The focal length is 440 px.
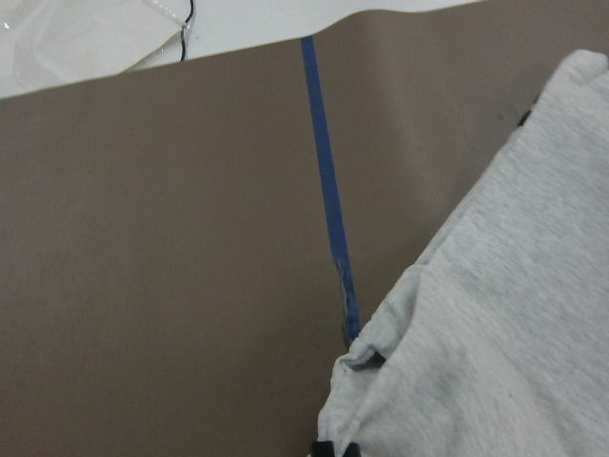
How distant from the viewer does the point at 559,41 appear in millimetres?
324

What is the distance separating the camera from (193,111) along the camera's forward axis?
1.138ft

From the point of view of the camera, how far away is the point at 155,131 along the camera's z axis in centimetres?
34.3

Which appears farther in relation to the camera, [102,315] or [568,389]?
[102,315]

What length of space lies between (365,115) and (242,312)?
0.538 feet

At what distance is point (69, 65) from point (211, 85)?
1.026ft

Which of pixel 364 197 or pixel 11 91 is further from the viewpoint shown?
pixel 11 91

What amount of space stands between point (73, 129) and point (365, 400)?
1.027 ft

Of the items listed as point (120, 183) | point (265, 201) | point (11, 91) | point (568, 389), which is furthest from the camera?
point (11, 91)

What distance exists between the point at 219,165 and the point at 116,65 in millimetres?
325

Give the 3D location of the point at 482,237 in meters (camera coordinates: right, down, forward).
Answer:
(0.096, 0.003, 0.240)

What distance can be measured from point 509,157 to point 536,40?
13.2 cm

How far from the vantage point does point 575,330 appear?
0.22 m

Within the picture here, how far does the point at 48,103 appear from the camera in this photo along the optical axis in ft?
1.24

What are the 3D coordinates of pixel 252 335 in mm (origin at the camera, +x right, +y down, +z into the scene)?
(-30, 60, 255)

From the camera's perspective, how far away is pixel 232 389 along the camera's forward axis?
0.796 ft

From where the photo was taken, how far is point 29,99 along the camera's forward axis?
1.261 feet

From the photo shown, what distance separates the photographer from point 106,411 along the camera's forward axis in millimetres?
248

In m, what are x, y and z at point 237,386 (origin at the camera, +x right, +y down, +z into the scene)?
(-0.037, 0.085, 0.243)

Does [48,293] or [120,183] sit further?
[120,183]

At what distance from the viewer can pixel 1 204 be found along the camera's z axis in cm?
33.2

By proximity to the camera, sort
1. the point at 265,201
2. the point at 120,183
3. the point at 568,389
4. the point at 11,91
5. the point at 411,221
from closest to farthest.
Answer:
the point at 568,389
the point at 411,221
the point at 265,201
the point at 120,183
the point at 11,91

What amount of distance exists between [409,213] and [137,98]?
24.2cm
